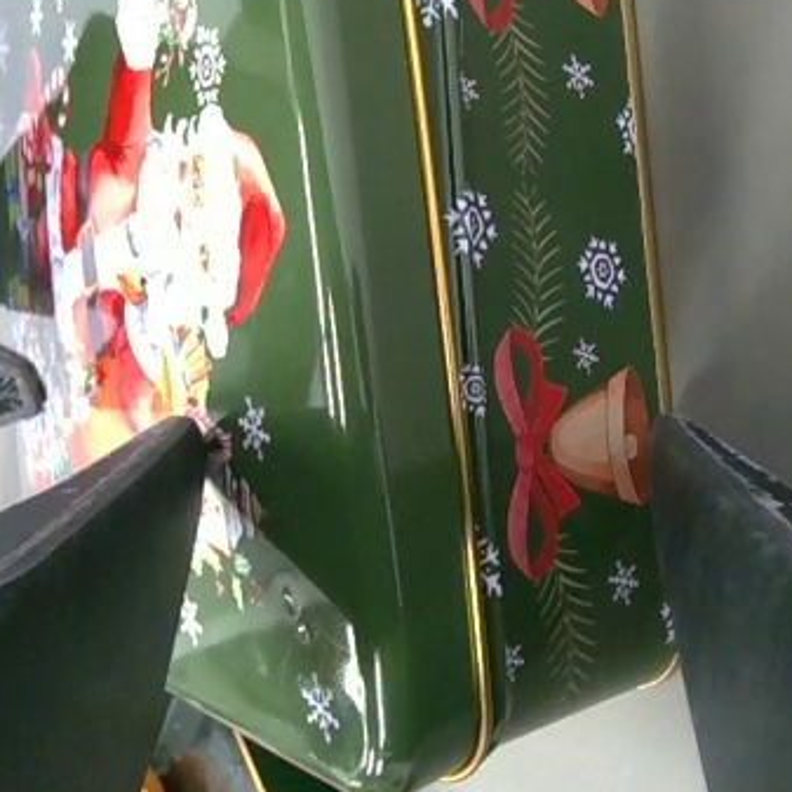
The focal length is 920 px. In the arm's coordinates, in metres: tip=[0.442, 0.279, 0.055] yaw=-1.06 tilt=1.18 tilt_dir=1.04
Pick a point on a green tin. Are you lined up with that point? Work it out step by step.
Green tin: pixel (311, 41)
Where the gripper would land, going straight down: (425, 438)
Offset right in the image: about 0.017 m, ignoring height (the point only appears left of the landing spot because of the viewpoint)
Offset up in the image: about 0.053 m
Image right, in the arm's axes = (cos(yaw), sin(yaw)) = (cos(-1.06), sin(-1.06)) = (0.489, -0.872)
Image up, in the arm's axes = (-sin(yaw), cos(yaw)) = (0.872, 0.489)
Move = offset right * image right + offset up * image up = 0.017 * (0.489, -0.872) + 0.053 * (0.872, 0.489) = (0.055, 0.011) m
New position = tip + move = (0.442, 0.279) + (0.055, 0.011) = (0.497, 0.290) m
Distance to move = sqrt(0.055^2 + 0.011^2) = 0.056 m
Lined up (within 0.02 m)? 0.056 >= 0.02, so no
